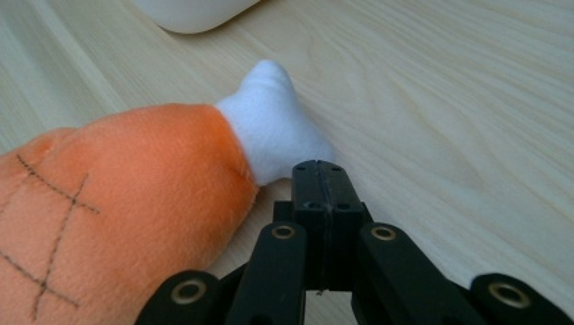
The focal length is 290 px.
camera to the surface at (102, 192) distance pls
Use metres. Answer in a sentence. The estimated depth of the surface at (102, 192) from the camera is 0.088 m.
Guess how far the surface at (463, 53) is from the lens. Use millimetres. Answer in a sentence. The surface at (463, 53) lies at roughly 164 mm from the camera.
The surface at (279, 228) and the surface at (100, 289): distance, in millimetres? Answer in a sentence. Measured in 3D, the distance from the surface at (279, 228) to the surface at (100, 289) is 55 mm.
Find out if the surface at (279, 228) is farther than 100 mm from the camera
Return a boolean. false
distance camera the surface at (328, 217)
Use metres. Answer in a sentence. The surface at (328, 217) appears at a camera distance of 0.076 m.
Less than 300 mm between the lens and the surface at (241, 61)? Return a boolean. true
